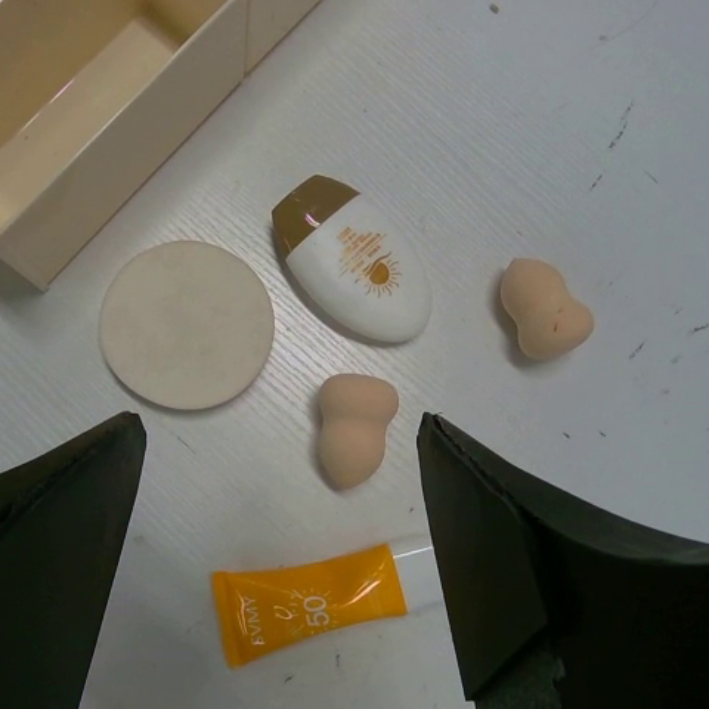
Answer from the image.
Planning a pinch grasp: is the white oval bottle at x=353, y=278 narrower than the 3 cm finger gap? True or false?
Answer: False.
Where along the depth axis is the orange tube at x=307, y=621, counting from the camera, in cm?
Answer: 27 cm.
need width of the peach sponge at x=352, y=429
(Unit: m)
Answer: 0.03 m.
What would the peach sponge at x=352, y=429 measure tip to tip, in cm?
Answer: 5 cm.
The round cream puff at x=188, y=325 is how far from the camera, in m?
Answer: 0.30 m.
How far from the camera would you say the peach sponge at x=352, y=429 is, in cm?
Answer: 28 cm.
